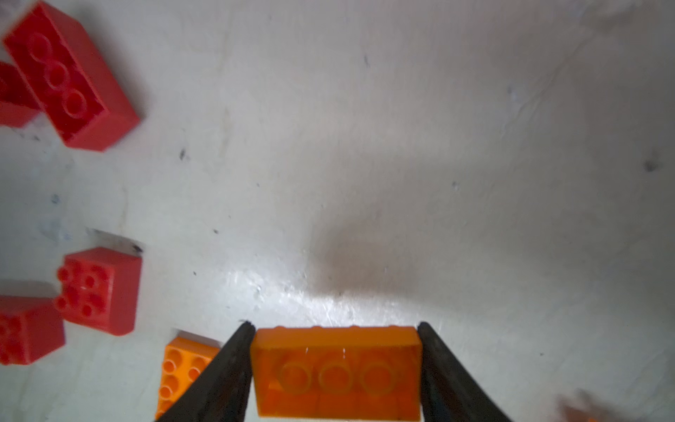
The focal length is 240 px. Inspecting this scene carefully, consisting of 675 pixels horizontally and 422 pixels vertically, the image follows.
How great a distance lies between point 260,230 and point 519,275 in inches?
5.90

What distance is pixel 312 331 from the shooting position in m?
0.090

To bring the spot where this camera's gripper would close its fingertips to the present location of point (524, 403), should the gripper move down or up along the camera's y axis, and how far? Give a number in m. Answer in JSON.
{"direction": "down", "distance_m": 0.056}

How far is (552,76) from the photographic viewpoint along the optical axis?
4.83 inches

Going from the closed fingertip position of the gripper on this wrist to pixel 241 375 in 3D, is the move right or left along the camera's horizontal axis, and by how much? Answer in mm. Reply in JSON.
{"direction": "left", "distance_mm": 31}

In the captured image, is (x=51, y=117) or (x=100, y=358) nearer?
(x=51, y=117)

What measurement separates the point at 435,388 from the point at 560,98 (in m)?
0.145

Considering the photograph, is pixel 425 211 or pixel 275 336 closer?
pixel 275 336

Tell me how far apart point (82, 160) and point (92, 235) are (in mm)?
45

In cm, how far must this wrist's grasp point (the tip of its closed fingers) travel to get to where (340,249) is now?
5.4

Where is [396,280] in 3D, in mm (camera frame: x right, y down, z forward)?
(36, 40, 139)

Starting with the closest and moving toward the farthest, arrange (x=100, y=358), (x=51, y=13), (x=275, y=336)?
(x=275, y=336)
(x=51, y=13)
(x=100, y=358)

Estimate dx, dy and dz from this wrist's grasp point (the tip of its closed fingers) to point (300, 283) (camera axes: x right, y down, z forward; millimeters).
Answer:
(-19, -8, 50)

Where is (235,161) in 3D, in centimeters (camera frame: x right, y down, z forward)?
(-5.8, -2.5, 14.1)

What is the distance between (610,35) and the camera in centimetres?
11.9

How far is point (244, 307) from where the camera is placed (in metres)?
0.148

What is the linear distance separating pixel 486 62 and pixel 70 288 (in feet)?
0.850

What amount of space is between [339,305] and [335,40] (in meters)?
0.141

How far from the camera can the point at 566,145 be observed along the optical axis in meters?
0.125

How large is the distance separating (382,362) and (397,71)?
13.0cm

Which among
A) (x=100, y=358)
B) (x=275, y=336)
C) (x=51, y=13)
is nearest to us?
(x=275, y=336)

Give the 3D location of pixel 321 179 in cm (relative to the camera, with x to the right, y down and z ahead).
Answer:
(-0.7, -1.5, 13.8)

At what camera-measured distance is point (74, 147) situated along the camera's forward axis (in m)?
0.129

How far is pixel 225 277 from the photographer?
0.485 feet

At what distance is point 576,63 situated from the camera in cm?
12.1

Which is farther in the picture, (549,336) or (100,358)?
(100,358)

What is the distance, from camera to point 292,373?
8.3cm
